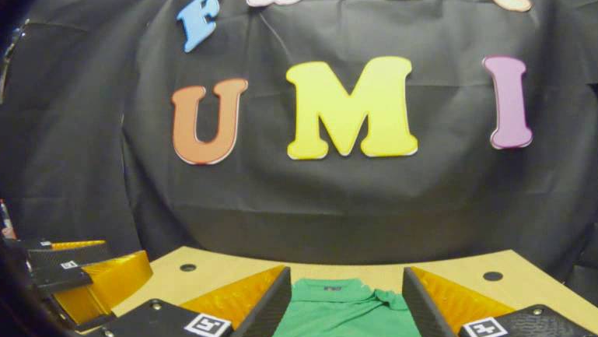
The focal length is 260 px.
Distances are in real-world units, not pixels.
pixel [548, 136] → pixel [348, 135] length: 62.0 cm.
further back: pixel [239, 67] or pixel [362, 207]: Pixel [239, 67].
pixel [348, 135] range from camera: 64.5 cm.
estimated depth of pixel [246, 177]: 73.3 cm.
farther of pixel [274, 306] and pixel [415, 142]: Pixel [415, 142].
